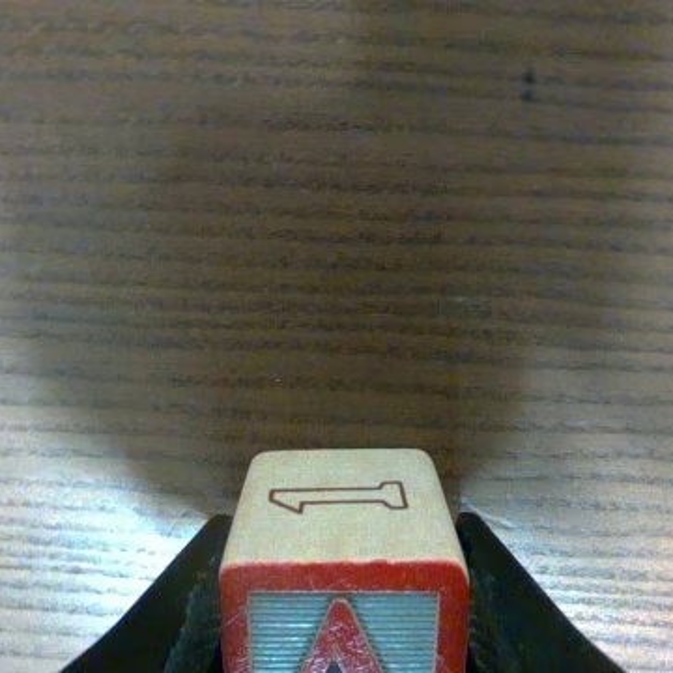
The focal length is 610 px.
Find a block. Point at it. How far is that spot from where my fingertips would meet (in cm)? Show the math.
Where the fingertips would meet: pixel (325, 552), depth ≈ 9.5 cm
Block: pixel (341, 571), depth ≈ 7.0 cm
Forward = object depth − fingertip depth = 7.0 − 9.5 = -2.5 cm
Right of the fingertips ≈ 0.2 cm
Down from the fingertips ≈ -0.7 cm
Straight-line distance = √(forward² + right² + down²) = √((-2.5)² + 0.2² + (-0.7)²) = 2.6 cm
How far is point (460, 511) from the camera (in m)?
0.102
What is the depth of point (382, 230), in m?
0.090
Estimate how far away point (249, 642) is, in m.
0.072
